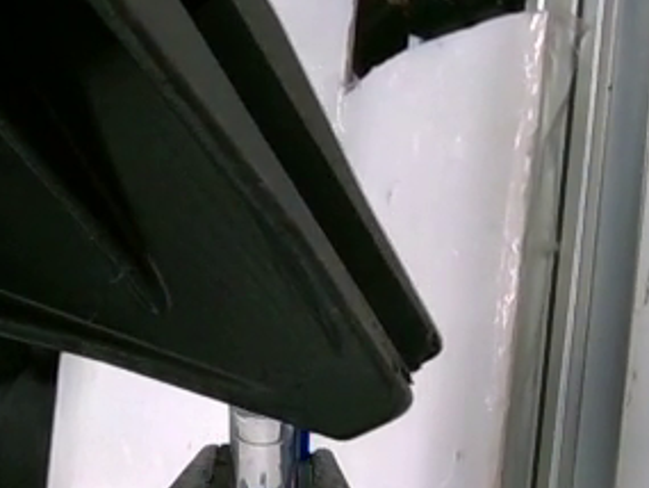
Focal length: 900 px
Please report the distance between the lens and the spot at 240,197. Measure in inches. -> Around 5 inches.
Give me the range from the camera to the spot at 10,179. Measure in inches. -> Around 5 inches.
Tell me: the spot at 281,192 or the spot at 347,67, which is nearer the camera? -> The spot at 281,192.
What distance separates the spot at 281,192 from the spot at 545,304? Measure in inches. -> Around 10 inches.
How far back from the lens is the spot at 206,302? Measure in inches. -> Around 5 inches.
